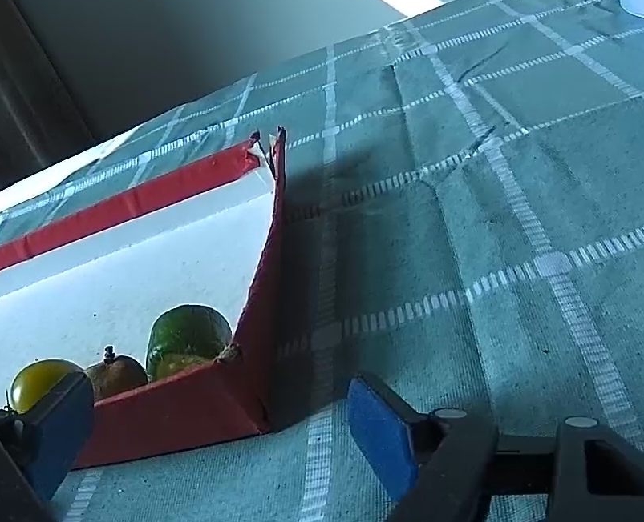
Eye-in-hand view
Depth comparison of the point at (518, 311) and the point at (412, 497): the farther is the point at (518, 311).
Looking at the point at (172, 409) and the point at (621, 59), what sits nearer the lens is the point at (172, 409).
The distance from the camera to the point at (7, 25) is one hundred twenty-one centimetres.
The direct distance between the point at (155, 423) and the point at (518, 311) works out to thirteen centimetres.
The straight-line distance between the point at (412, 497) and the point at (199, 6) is one hundred twenty-two centimetres.
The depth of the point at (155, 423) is nineteen centimetres.
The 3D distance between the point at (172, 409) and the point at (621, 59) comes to thirty-two centimetres.
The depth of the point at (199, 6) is one hundred thirteen centimetres.
